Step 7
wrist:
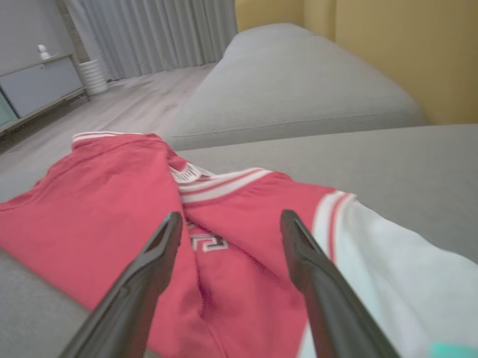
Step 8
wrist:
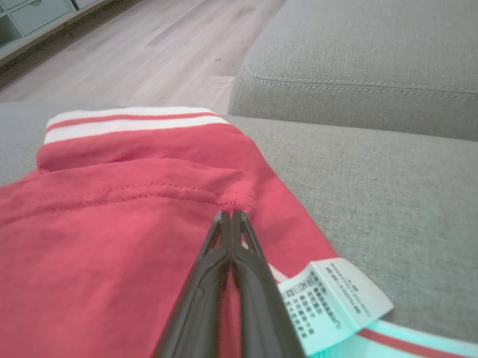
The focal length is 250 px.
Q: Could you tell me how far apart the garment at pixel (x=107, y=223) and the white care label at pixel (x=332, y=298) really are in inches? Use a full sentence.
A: As the crow flies, the garment at pixel (x=107, y=223) to the white care label at pixel (x=332, y=298) is 3.6 in.
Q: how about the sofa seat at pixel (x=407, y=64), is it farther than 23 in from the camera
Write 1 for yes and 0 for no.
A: 0
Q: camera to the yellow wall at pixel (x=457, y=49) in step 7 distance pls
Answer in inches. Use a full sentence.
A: The scene depth at the yellow wall at pixel (x=457, y=49) in step 7 is 17.6 in.
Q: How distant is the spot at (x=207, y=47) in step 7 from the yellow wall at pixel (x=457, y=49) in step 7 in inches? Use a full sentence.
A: The 3D distance between the yellow wall at pixel (x=457, y=49) in step 7 and the spot at (x=207, y=47) in step 7 comes to 133.0 in.
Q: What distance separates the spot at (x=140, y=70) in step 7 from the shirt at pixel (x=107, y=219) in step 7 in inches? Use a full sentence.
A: The segment joining the spot at (x=140, y=70) in step 7 and the shirt at pixel (x=107, y=219) in step 7 has a length of 156.9 in.
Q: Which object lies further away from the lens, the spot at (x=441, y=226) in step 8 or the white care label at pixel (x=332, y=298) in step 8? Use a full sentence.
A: Between the spot at (x=441, y=226) in step 8 and the white care label at pixel (x=332, y=298) in step 8, the greater distance from the camera belongs to the spot at (x=441, y=226) in step 8.
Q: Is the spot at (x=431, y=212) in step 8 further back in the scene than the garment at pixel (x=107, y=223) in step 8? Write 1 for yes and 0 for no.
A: 1
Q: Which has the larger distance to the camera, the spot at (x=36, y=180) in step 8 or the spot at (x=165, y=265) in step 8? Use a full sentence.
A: Comparing the spot at (x=36, y=180) in step 8 with the spot at (x=165, y=265) in step 8, the object at greater depth is the spot at (x=36, y=180) in step 8.
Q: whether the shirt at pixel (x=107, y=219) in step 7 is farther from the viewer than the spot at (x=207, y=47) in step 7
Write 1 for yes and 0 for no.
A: 0
